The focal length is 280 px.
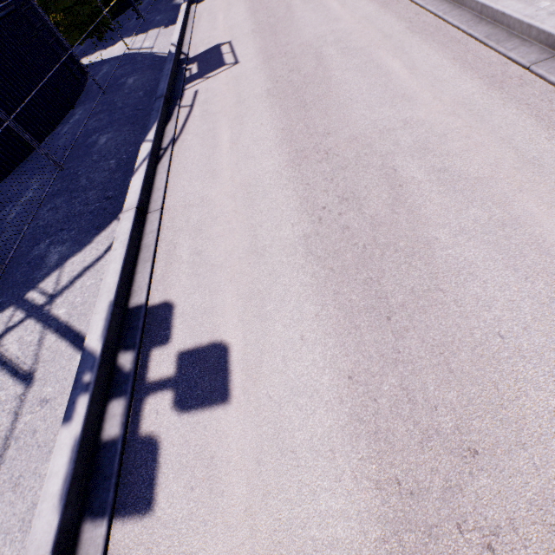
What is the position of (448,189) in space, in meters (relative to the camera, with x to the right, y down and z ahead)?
(2.23, -1.15, 3.61)

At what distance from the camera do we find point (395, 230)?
3.55 m

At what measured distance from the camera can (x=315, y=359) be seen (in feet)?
9.93

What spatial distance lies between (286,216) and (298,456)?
3.15m

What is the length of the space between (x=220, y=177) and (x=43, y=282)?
415cm

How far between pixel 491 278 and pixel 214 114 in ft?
23.3

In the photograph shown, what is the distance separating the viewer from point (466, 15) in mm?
5559

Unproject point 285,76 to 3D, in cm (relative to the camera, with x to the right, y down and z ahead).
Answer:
(21, -500, 692)

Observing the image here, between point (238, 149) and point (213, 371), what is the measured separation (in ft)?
15.0

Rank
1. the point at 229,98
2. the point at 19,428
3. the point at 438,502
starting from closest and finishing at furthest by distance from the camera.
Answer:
1. the point at 438,502
2. the point at 19,428
3. the point at 229,98

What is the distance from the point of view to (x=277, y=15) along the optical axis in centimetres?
970

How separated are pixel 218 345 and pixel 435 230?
3.04 metres

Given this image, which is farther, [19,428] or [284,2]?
[284,2]

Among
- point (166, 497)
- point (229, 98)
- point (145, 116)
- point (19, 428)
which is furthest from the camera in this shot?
point (145, 116)

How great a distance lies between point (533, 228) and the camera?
3.00 m

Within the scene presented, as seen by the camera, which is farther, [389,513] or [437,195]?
[437,195]

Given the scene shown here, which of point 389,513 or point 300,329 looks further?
point 300,329

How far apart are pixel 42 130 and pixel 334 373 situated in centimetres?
1377

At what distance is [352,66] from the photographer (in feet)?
20.0

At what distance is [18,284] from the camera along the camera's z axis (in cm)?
570

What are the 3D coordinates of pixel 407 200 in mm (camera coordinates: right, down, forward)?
(1746, -1033, 3736)

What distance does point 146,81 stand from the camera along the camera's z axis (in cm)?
1100

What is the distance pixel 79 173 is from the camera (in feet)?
25.5
